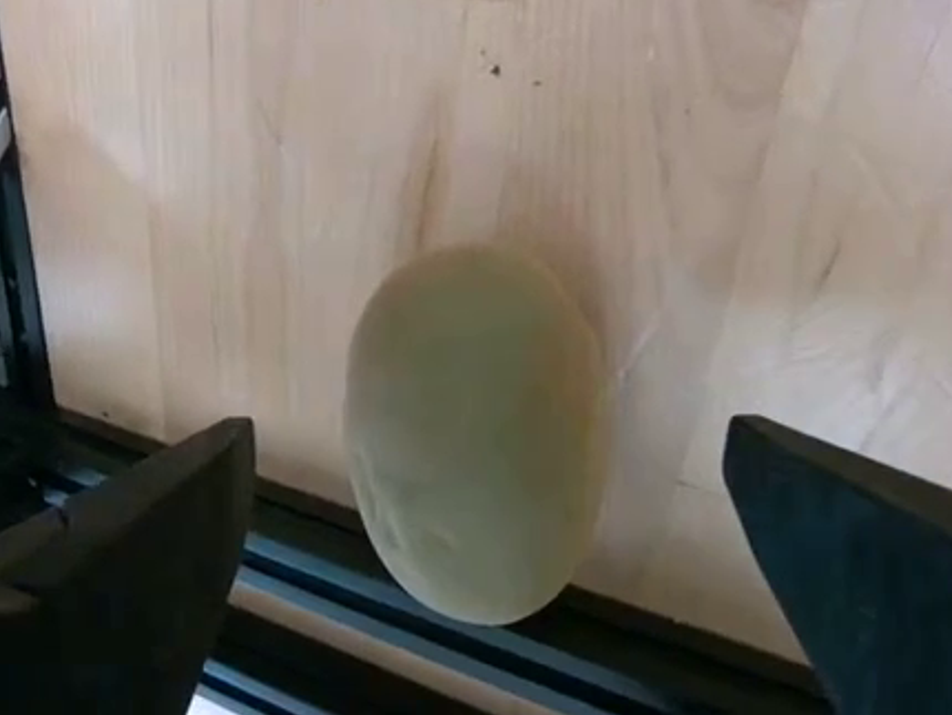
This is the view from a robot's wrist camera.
In the real world, how wide is the tan round fruit in metres? Just the number. 0.048
wondering how long the tan round fruit is
I need it in metres. Just the number. 0.073
The tan round fruit is how far from the camera in metres? Just the number. 0.124
